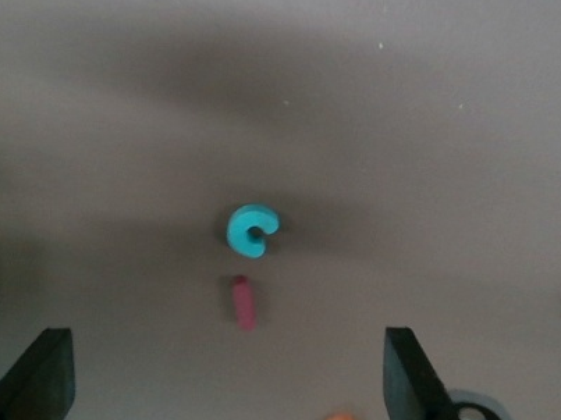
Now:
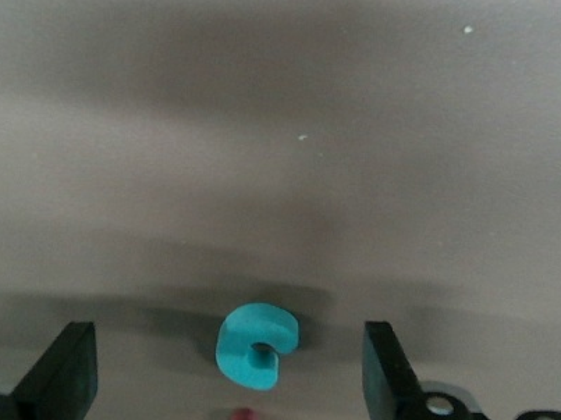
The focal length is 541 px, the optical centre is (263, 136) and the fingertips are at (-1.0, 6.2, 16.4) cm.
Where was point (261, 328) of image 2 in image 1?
[254, 217]
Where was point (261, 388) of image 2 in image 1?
[254, 256]
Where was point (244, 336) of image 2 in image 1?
[244, 222]
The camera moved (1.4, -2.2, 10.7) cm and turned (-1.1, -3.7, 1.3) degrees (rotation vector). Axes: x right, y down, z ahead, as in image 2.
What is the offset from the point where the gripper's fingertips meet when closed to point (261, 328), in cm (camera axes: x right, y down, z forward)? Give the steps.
In image 1: (254, 217)
Lens distortion: small
Without the rotation = (254, 217) rotated by (1.1, 3.7, -1.3) degrees = (291, 206)
Shift in y = 206 - 328 = -122 px
Pixels from centre = 206 - 136 = 70 px
Depth = (focal length * move down - pixels from centre * move ahead) / shift = (541 * (-2.2) - 70 * 10.7) / (-122) = (-1190.2 - 749) / (-122) = -1939.2 / (-122) = 15.9 cm
Right of the camera = (x - centre x) * depth / focal length = (261 - 263) * 15.9 / 541 = -0.1 cm
Down from the camera = (y - centre y) * depth / focal length = (328 - 136) * 15.9 / 541 = 5.6 cm
From the fingertips = (right, down, depth) - fingertips = (-0.1, 5.6, 15.9) - (-1.0, 6.2, 16.4) = (0.9, -0.6, -0.5) cm
Between the fingers? yes
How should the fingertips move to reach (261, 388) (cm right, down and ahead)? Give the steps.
In image 1: (254, 256)
Lens distortion: small
Without the rotation = (254, 256) rotated by (1.1, 3.7, -1.3) degrees = (292, 245)
Shift in y = 245 - 388 = -143 px
Pixels from centre = 245 - 136 = 109 px
Depth = (focal length * move down - pixels from centre * move ahead) / shift = (541 * (-2.2) - 109 * 10.7) / (-143) = (-1190.2 - 1166.3) / (-143) = -2356.5 / (-143) = 16.5 cm
Right of the camera = (x - centre x) * depth / focal length = (261 - 263) * 16.5 / 541 = -0.1 cm
Down from the camera = (y - centre y) * depth / focal length = (388 - 136) * 16.5 / 541 = 7.7 cm
From the fingertips = (right, down, depth) - fingertips = (-0.1, 7.7, 16.5) - (-1.0, 6.2, 16.4) = (0.9, 1.5, 0.1) cm
Between the fingers? maybe
